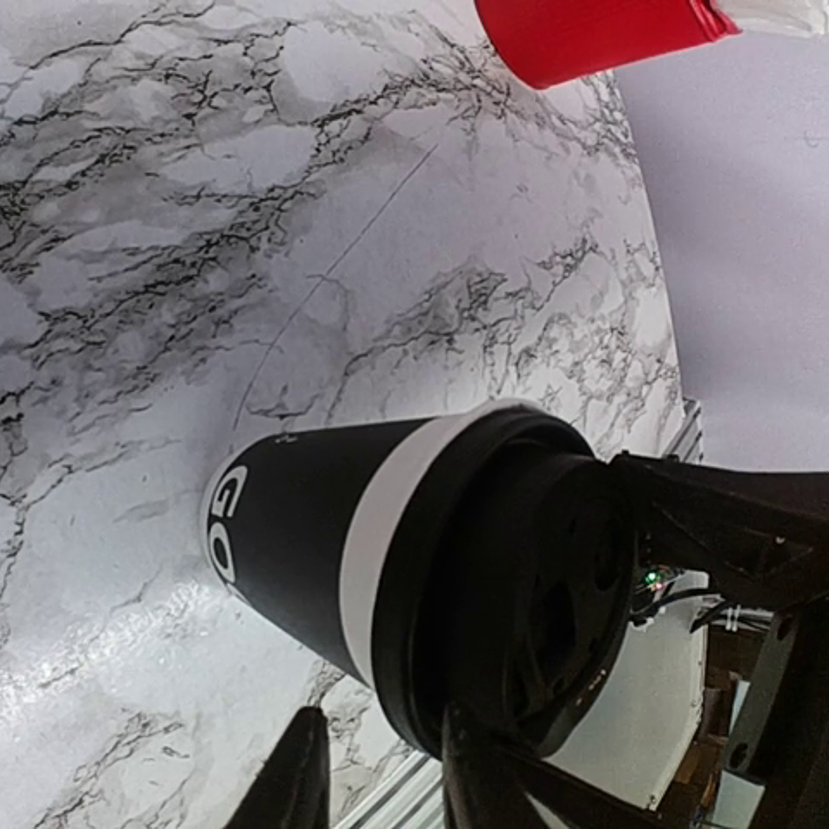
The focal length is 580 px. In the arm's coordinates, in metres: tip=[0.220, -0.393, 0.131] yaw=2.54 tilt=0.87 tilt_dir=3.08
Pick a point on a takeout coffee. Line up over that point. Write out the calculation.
Takeout coffee: pixel (310, 536)
Spot straight below the gripper: (129, 581)
Offset right in the picture ≈ 0.015 m
Offset up in the picture ≈ 0.028 m
Picture right, in the arm's axes = (cos(yaw), sin(yaw)) = (cos(2.54), sin(2.54)) = (-0.824, 0.566)
Picture up, in the arm's axes = (-sin(yaw), cos(yaw)) = (-0.566, -0.824)
Move = offset right * picture right + offset up * picture up = 0.015 * (-0.824, 0.566) + 0.028 * (-0.566, -0.824) = (-0.028, -0.015) m
New position = tip + move = (0.220, -0.393) + (-0.028, -0.015) = (0.192, -0.408) m
Length of the move = sqrt((-0.028)^2 + (-0.015)^2) = 0.032 m
Lined up to begin with (within 0.02 m)? 0.032 >= 0.02, so no
